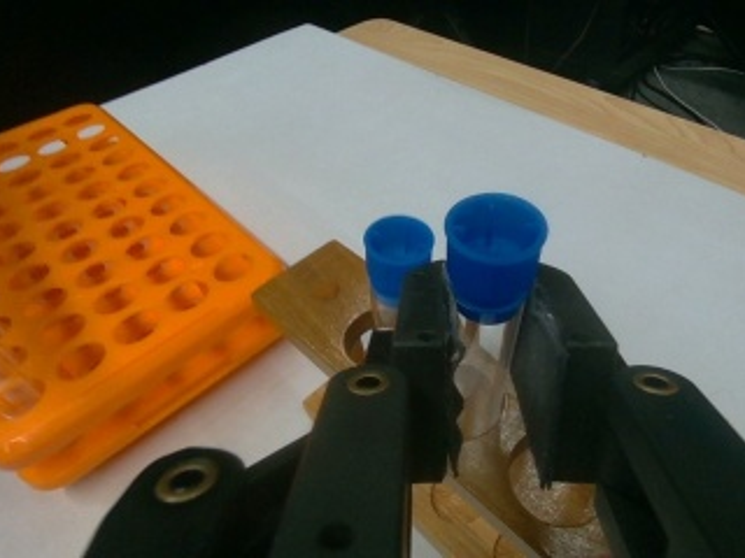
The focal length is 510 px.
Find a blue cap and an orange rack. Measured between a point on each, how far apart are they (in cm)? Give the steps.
Blue cap: at (497, 224), depth ≈ 7.0 cm
Orange rack: at (101, 270), depth ≈ 23.2 cm
Gap across the image ≈ 16.2 cm
Depth gap = 23.2 − 7.0 = 16.2 cm
Total distance = √(gap across the image² + depth gap²) = √(16.2² + 16.2²) = 22.9 cm
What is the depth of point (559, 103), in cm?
44.2
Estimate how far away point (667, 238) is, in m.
0.29
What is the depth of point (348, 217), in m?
0.32
